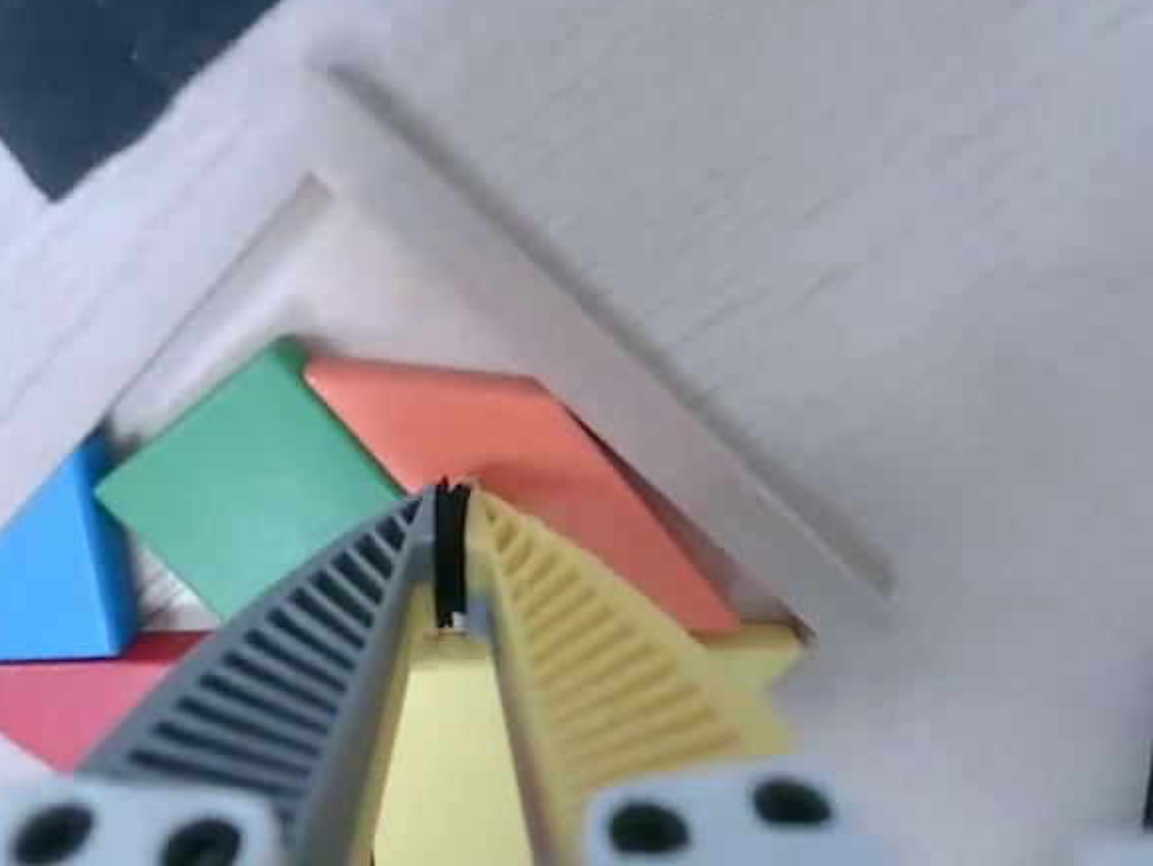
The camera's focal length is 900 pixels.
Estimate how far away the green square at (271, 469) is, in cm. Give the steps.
Actual span ≈ 3.5 cm
Edge pixels: (158, 555), (336, 421)
Span in pixels = √((336 - 158)² + (555 - 421)²) = 223 px
Distance from the camera = focal length × actual span / span in pixels = 900 × 3.5 / 223 = 14.1 cm
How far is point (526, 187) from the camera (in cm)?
12.5
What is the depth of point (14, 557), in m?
0.137
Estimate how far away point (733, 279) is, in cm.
12.9
